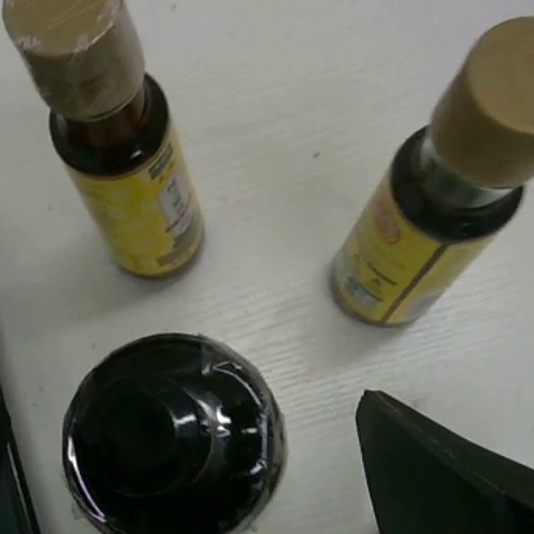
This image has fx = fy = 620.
The lateral move that lines the hand up with the bottle @ [67, 24] is 0.024 metres left.
The axial distance from the jaws to the bottle @ [67, 24] is 0.058 metres.
